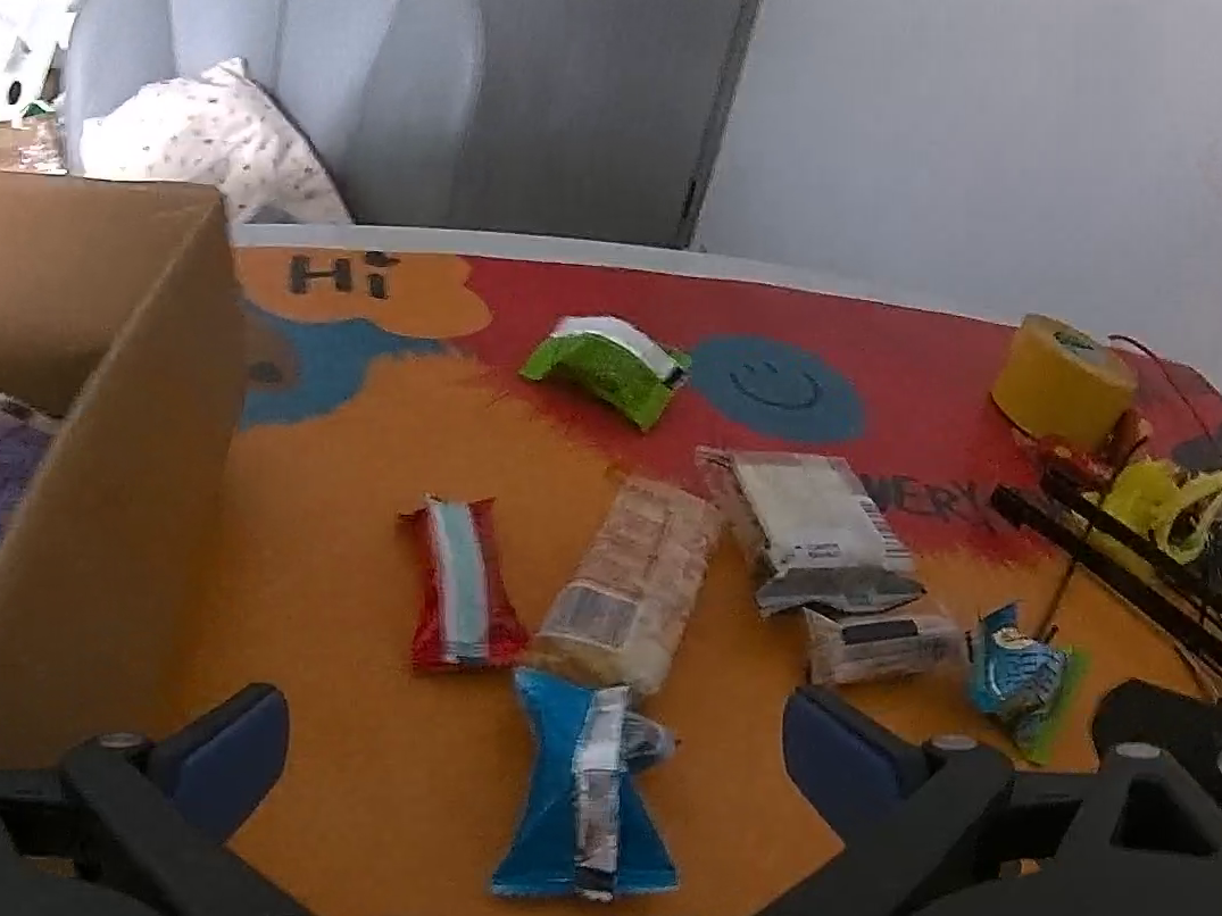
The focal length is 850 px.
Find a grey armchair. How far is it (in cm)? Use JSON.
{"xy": [285, 51], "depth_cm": 87.3}
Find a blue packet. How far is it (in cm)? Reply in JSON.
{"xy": [585, 793], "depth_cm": 19.4}
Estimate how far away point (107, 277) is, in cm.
25.3
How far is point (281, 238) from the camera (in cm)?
44.9
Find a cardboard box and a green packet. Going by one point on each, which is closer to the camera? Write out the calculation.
Cardboard box: pixel (127, 460), depth ≈ 17.7 cm
Green packet: pixel (603, 364), depth ≈ 35.8 cm
Comparison: 17.7 < 35.8
Closer: cardboard box
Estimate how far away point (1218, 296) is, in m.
0.64
